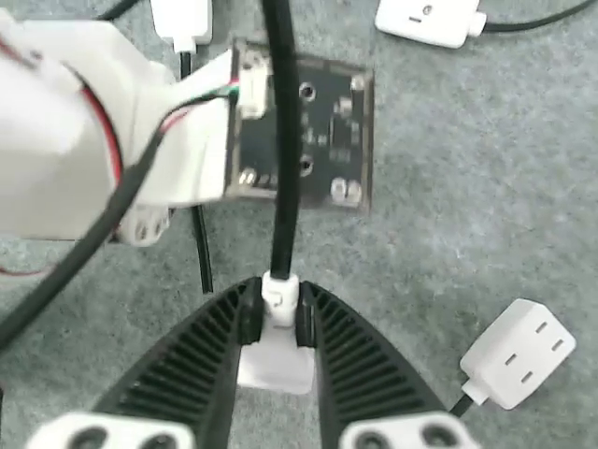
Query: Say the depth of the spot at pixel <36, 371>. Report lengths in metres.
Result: 0.213 metres
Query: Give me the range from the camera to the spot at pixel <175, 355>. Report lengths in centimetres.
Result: 9.2 centimetres
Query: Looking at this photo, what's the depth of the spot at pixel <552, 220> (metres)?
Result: 0.232 metres
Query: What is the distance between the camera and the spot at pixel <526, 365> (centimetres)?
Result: 20.3 centimetres
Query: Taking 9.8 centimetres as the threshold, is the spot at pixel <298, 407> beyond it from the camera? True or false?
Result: true
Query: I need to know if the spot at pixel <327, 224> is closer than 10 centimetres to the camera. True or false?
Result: false
